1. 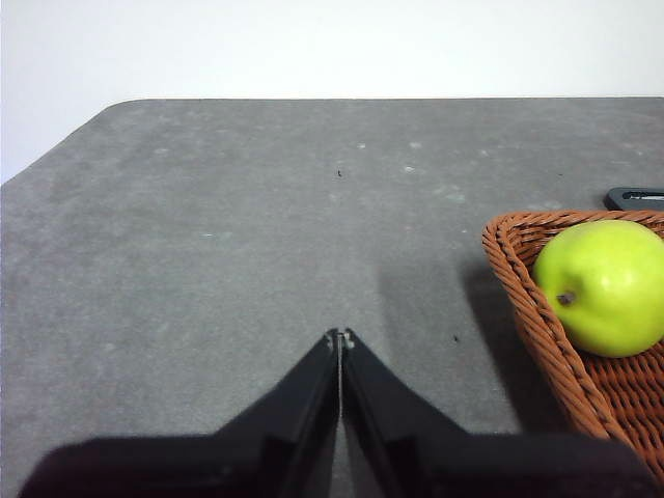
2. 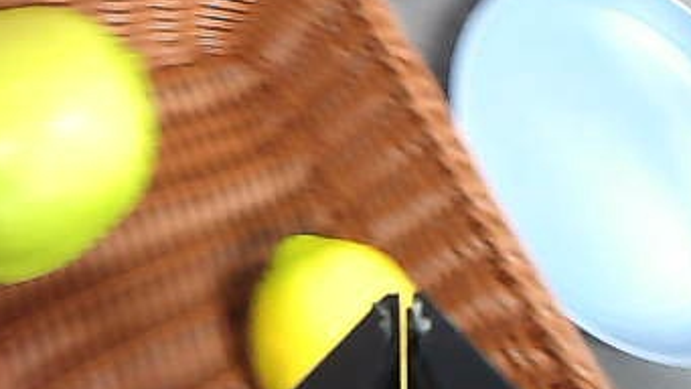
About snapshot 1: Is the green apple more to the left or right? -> right
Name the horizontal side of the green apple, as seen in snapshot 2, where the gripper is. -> right
